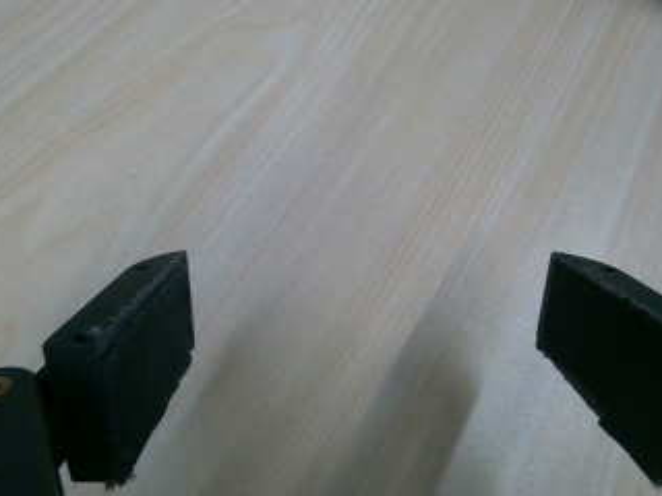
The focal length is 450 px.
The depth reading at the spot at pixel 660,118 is 16cm.
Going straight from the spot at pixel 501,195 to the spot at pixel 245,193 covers 8cm.
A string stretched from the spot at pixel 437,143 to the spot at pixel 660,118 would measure 8cm.
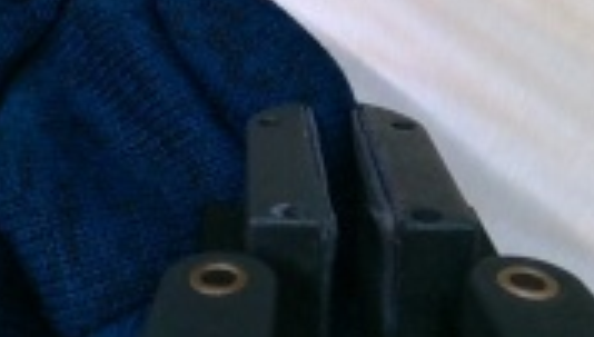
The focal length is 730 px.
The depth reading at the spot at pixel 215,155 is 10cm.
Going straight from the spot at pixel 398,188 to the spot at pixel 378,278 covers 1cm.
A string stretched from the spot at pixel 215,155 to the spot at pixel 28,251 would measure 3cm.
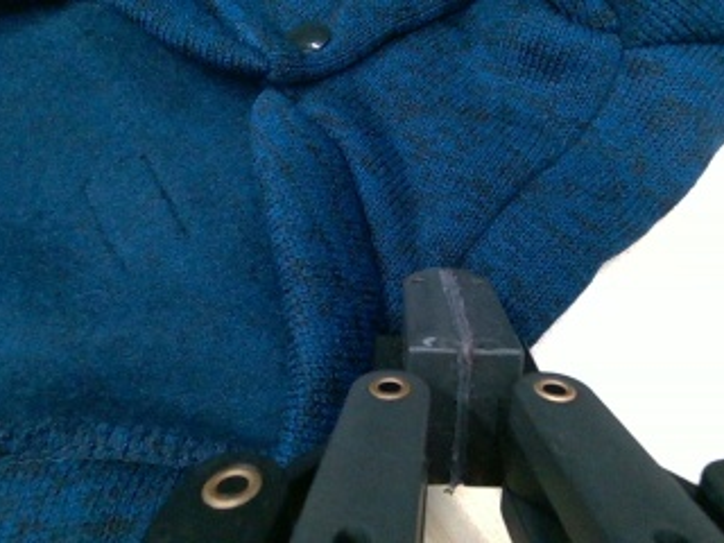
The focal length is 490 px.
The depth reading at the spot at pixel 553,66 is 12cm.
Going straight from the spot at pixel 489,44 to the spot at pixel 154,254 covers 10cm.
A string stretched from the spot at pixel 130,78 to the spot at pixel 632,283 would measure 15cm.
